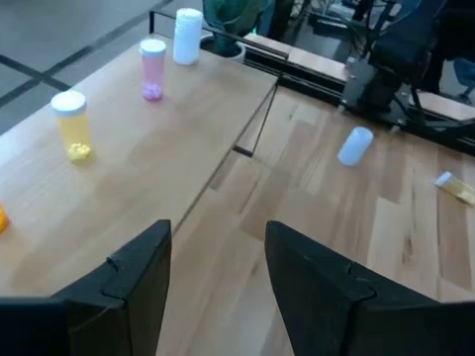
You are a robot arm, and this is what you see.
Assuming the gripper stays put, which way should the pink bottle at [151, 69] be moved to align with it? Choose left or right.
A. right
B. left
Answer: A
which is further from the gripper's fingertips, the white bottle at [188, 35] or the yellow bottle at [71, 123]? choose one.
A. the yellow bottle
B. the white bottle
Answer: B
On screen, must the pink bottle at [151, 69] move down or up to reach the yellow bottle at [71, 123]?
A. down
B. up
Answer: A
